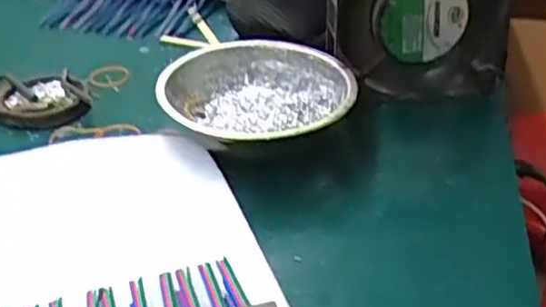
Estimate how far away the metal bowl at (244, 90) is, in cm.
45.6
